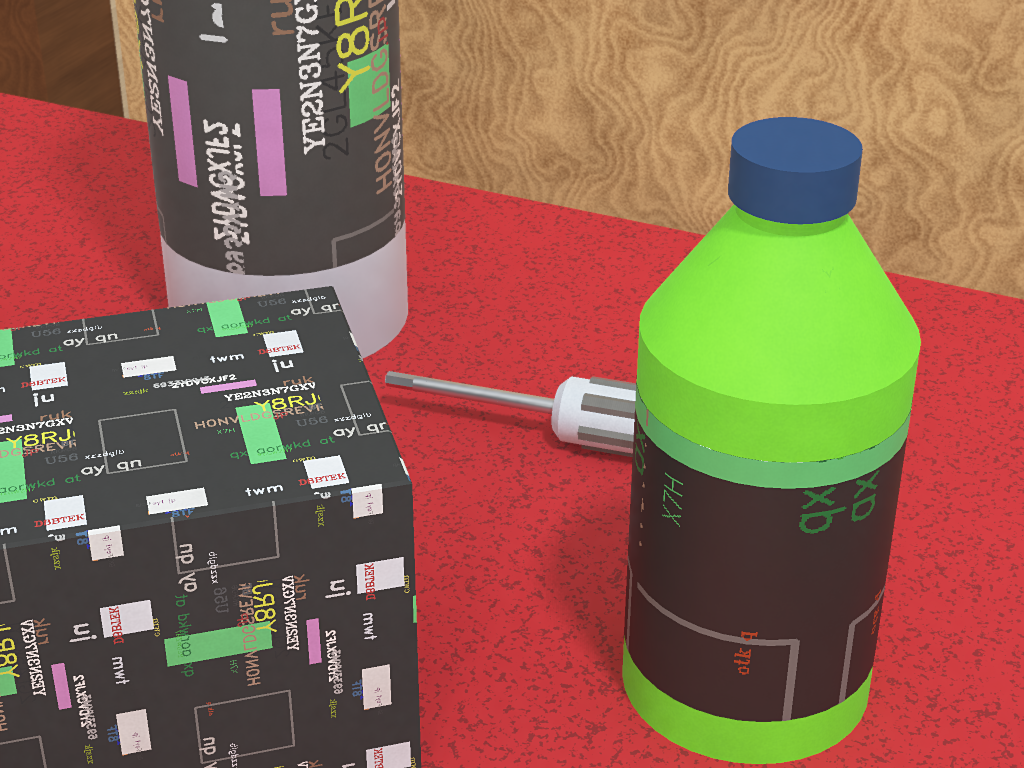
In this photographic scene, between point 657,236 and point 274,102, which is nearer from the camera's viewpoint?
point 274,102

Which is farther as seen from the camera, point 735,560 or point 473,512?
point 473,512

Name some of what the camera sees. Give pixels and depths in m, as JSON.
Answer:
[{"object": "bottle", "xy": [767, 461], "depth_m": 0.422}]

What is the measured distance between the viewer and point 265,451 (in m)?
0.43

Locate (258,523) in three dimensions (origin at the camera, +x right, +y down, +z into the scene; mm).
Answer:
(-58, 32, 411)

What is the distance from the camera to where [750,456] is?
1.386ft

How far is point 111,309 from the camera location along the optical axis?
672 millimetres

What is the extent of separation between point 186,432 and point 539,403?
184 millimetres

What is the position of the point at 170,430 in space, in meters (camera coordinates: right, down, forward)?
(-0.082, 0.011, 0.433)

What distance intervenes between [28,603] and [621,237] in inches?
14.48

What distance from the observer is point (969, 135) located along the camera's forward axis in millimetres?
859

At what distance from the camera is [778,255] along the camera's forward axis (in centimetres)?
41.4

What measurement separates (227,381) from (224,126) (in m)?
0.16

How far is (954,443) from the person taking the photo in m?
0.60

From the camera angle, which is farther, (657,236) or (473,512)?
(657,236)

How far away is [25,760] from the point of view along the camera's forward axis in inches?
16.87

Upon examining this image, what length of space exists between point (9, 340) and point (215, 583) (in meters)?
0.10

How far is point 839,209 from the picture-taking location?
0.41m
